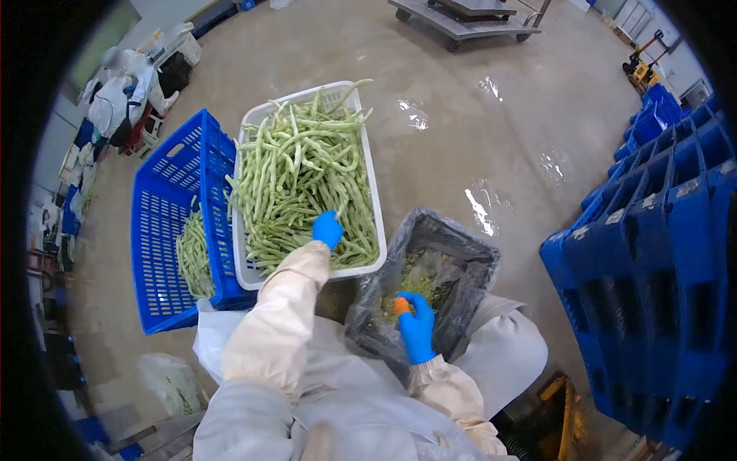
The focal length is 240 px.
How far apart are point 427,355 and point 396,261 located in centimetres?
27.7

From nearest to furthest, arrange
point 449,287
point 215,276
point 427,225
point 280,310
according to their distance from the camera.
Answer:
point 280,310, point 215,276, point 427,225, point 449,287

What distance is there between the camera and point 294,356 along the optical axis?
268mm

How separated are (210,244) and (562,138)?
134.4cm

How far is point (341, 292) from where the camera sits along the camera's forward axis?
2.525ft

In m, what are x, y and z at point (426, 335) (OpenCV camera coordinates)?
(0.068, 0.153, 0.381)

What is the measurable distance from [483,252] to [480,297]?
0.12 m

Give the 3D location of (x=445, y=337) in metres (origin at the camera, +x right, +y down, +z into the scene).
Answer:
(0.154, 0.240, 0.572)

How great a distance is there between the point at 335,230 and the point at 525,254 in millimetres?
689

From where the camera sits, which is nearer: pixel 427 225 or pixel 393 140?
pixel 427 225

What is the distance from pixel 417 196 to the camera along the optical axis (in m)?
0.80

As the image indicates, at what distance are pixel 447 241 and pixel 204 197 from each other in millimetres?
661

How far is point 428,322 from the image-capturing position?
387 mm

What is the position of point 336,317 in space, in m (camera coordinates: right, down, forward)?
(-0.171, 0.243, 0.770)

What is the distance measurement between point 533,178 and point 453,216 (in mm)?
389

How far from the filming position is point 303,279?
15.29 inches

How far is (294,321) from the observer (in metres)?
0.32

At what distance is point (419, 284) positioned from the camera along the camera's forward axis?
0.75 m

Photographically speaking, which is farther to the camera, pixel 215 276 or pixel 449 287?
pixel 449 287

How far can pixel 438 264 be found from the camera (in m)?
0.76

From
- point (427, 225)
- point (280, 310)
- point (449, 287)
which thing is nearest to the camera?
point (280, 310)

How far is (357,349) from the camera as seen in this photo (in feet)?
1.95
